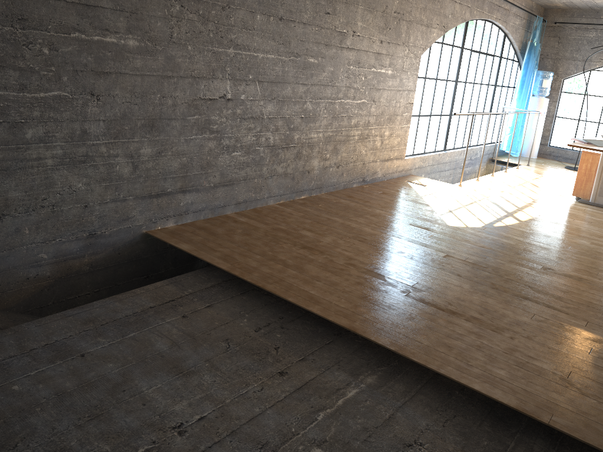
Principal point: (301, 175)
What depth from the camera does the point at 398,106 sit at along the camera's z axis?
5608 millimetres

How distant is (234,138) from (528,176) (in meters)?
4.88

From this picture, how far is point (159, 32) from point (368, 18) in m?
2.30

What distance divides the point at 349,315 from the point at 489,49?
31.5 meters

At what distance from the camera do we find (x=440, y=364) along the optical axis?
2189 millimetres

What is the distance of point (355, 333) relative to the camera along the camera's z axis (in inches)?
93.6

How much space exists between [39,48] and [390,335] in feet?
7.19

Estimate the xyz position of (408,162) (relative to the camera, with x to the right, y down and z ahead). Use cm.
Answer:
(125, -15, 609)

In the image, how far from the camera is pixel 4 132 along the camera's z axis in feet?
8.31

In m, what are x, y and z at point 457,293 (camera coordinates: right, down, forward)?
(0.88, 0.67, 2.93)

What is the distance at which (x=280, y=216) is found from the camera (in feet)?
13.1

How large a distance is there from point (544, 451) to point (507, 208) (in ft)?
11.5

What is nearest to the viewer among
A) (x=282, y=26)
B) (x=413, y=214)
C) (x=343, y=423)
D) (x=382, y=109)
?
(x=343, y=423)

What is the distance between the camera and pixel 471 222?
445 centimetres

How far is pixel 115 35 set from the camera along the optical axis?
2.87 m

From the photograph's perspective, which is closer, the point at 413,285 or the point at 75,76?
the point at 75,76

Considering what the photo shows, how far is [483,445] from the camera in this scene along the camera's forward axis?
1.85m

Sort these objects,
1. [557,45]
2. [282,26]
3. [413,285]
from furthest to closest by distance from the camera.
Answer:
[557,45]
[282,26]
[413,285]

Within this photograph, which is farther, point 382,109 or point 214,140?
point 382,109

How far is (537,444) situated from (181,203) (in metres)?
2.46

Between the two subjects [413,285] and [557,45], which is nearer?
[413,285]

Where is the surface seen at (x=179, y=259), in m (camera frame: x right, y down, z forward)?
(-0.85, 0.58, 3.61)

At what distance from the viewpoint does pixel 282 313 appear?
2637 mm
